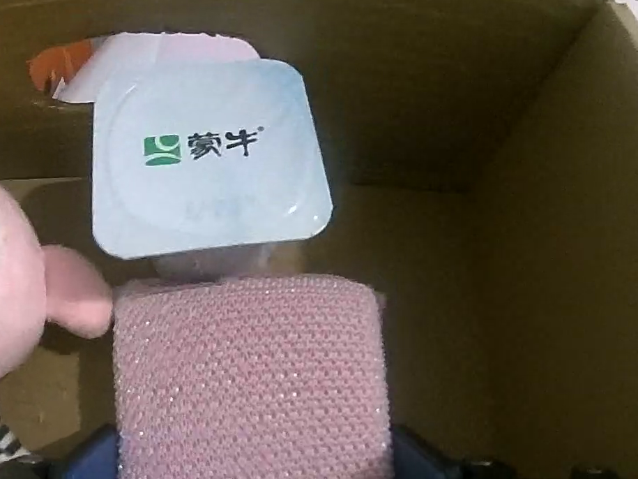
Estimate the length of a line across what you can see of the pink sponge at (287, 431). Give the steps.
True span ≈ 7.0 cm
Edge pixels: (119, 432), (390, 431)
Span in pixels = √((390 − 119)² + (432 − 431)²) = 271 px
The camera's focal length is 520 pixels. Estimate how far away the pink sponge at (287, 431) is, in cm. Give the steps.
Distance = focal length × true span ÷ span in pixels = 520 × 7.0 ÷ 271 = 13.4 cm
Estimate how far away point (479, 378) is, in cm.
18.4
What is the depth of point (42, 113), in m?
0.164
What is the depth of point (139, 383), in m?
0.133
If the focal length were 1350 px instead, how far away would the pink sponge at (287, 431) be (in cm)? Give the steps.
Distance = focal length × true span ÷ span in pixels = 1350 × 7.0 ÷ 271 = 34.9 cm
